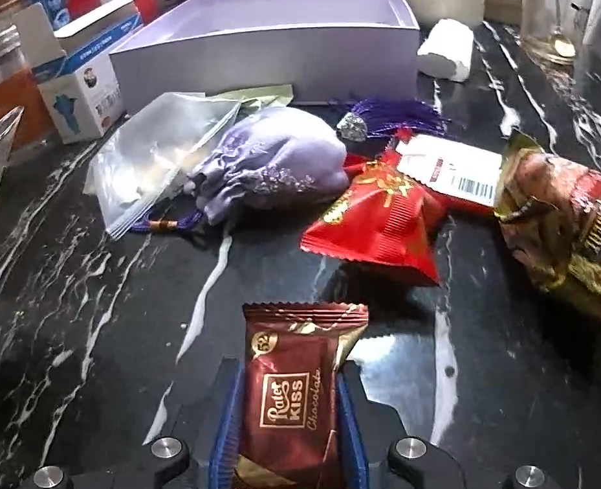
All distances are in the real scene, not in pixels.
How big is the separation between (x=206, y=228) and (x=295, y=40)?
0.141 meters

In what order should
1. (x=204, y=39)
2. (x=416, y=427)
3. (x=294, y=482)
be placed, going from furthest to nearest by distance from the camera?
(x=204, y=39)
(x=416, y=427)
(x=294, y=482)

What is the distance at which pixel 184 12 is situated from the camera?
360 mm

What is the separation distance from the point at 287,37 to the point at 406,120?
0.309 ft

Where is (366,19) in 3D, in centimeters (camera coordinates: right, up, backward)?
(7.7, 26.0, -40.5)

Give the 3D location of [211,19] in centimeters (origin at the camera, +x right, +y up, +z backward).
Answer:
(-10.5, 27.4, -42.0)

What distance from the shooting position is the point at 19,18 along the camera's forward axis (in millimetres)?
193

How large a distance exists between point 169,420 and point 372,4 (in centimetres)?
44.8

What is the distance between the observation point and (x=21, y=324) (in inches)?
6.15

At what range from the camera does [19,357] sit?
0.143 metres

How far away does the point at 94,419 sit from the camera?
12.4 cm

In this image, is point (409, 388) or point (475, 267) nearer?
point (409, 388)

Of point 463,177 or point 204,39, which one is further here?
point 204,39

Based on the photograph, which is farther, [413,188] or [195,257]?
[195,257]

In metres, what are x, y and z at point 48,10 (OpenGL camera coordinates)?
(-0.202, 0.195, -0.236)

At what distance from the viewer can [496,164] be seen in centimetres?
19.3

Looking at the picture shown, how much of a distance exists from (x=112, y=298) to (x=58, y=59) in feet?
0.616

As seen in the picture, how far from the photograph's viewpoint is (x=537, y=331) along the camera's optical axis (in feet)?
0.443

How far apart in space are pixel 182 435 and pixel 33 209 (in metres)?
0.215

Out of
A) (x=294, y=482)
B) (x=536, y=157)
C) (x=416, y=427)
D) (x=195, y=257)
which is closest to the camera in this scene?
(x=294, y=482)

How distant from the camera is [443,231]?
176mm

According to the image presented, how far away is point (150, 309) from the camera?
158 millimetres

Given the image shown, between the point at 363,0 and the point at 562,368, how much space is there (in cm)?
42.0
